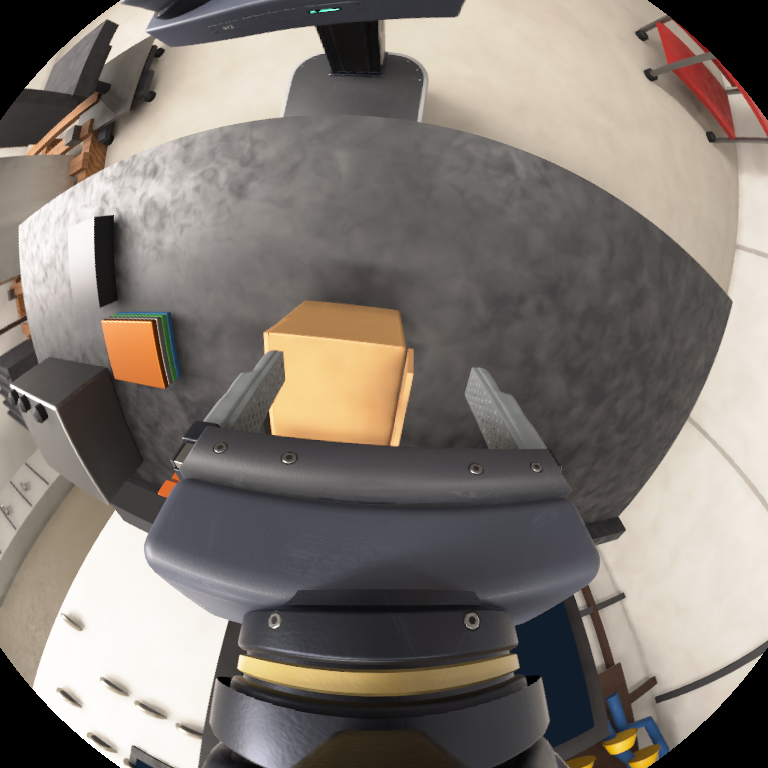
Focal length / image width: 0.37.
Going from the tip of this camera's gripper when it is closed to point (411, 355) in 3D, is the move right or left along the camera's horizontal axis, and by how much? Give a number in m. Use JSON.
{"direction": "right", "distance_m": 0.024}

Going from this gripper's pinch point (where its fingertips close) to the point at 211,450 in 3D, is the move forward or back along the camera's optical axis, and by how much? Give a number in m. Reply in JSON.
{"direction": "back", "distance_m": 0.098}

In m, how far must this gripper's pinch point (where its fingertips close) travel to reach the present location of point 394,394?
0.08

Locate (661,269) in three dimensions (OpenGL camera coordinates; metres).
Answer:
(0.466, 0.192, -0.276)

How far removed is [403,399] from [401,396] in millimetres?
16

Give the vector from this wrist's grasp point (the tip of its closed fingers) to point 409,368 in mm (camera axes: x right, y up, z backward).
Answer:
(21, 4, -25)

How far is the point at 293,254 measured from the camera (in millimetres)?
302

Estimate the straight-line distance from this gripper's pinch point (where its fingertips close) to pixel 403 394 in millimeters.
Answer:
34

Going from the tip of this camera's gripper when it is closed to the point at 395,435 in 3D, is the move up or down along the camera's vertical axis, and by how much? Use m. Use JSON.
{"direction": "down", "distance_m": 0.045}

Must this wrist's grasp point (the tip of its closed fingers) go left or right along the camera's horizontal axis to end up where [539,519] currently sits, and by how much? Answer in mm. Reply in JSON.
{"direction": "right", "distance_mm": 42}

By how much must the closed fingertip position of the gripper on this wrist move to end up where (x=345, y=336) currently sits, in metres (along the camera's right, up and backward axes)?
(-0.028, 0.033, -0.064)

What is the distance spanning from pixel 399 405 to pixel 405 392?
0.03m

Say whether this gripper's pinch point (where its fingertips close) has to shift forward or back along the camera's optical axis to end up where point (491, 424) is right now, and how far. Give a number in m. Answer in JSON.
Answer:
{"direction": "back", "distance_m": 0.034}

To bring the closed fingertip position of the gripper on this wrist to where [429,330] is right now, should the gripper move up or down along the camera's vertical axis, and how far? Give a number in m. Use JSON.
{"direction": "up", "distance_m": 0.061}

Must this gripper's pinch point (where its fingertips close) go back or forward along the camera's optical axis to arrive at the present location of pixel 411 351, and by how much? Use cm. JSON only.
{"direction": "forward", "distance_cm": 5.3}

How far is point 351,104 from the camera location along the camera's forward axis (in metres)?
0.58

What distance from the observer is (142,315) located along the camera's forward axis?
1.009ft

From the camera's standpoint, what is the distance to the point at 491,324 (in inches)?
13.47

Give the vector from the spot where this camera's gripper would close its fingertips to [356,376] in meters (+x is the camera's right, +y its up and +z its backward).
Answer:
(-0.019, 0.000, -0.071)

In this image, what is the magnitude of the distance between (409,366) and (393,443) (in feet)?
0.20
